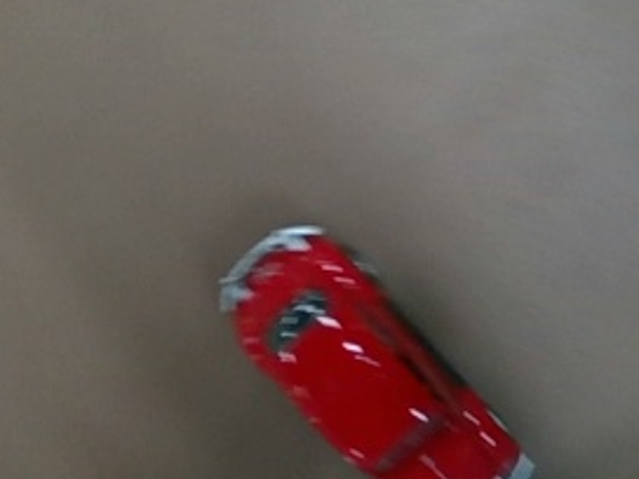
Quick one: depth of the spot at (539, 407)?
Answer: About 30.2 centimetres
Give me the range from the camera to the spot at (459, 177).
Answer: About 29.5 centimetres
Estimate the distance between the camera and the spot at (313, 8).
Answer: About 29.4 centimetres
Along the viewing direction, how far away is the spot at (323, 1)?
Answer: About 29.3 centimetres
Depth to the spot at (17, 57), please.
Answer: About 30.6 centimetres
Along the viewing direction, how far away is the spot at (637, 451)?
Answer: About 29.9 centimetres
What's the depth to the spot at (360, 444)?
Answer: About 27.4 centimetres
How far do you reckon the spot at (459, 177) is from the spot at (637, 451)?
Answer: About 11.2 centimetres
